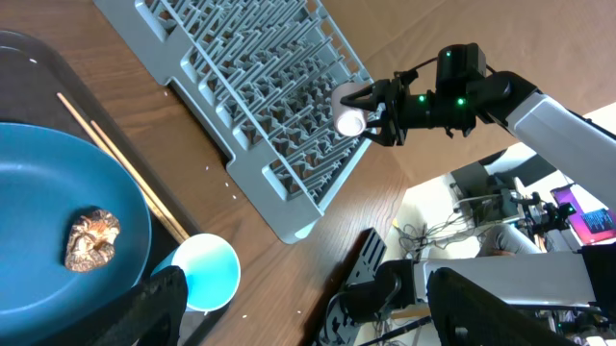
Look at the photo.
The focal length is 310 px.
After spinning the image half a turn, is the cup at 204,256 on the right-hand side?
Options: no | yes
yes

If this photo were rotated 180 degrees, which side would the plate at 63,179 be on, right or left?
Options: left | right
right

To slide the cup at 204,256 to the nearest side edge of the photo, which way should it move, right or left?
Options: right | left
left

